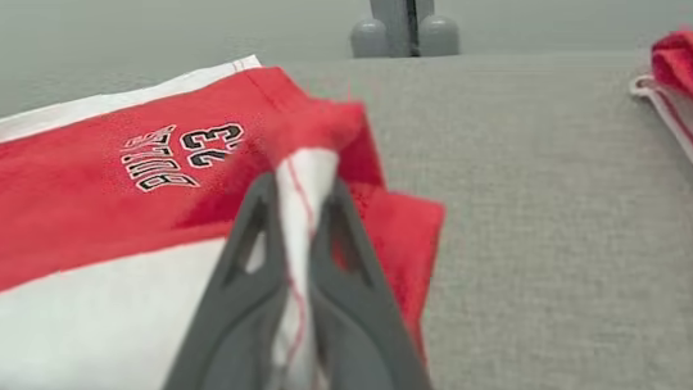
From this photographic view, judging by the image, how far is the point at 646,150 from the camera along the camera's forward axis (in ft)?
0.88

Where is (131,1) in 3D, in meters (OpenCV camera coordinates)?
(-0.244, -0.220, 0.687)

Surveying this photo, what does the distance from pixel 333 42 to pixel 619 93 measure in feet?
1.34

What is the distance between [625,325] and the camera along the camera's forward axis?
204mm

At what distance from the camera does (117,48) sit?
0.74m

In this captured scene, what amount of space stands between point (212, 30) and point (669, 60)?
0.53 meters

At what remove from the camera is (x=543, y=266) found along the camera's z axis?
226 mm

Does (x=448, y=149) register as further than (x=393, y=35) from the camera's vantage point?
No

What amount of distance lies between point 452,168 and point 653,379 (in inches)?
4.52

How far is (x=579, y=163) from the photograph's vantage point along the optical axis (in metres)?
0.27

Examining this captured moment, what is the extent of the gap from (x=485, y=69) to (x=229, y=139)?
0.477 feet

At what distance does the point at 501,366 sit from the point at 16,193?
221 mm

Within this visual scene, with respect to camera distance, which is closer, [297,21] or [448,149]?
[448,149]

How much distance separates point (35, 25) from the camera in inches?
29.16

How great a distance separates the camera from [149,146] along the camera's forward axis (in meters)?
0.30

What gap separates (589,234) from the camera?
0.771ft

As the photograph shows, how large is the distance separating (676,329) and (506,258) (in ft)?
0.19

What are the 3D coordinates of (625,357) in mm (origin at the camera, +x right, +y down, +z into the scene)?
(83, 48, 196)

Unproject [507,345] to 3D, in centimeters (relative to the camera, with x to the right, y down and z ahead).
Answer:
(5.0, 4.7, 20.4)

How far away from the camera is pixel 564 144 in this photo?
0.915ft
